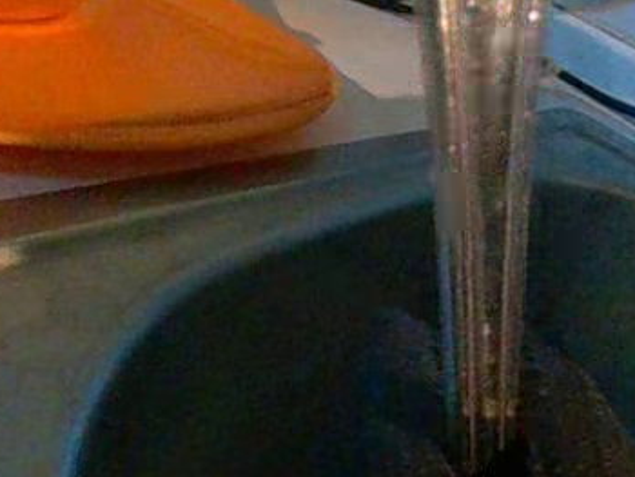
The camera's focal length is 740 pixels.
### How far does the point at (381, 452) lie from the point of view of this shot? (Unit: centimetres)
6.5

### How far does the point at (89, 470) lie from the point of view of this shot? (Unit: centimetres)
13.8

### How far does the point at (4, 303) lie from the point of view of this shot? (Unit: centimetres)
15.9

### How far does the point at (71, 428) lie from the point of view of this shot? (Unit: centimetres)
13.8

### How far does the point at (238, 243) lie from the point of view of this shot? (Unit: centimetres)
20.4

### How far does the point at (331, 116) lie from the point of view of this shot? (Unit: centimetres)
29.5

